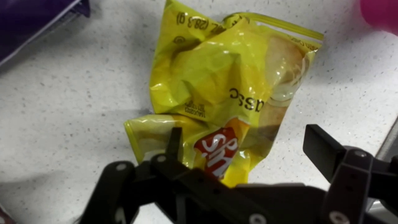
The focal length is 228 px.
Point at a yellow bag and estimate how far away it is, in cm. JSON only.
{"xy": [214, 74], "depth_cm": 13.2}
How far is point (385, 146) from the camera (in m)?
0.254
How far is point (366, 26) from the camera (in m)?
0.184
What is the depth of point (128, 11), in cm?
14.3
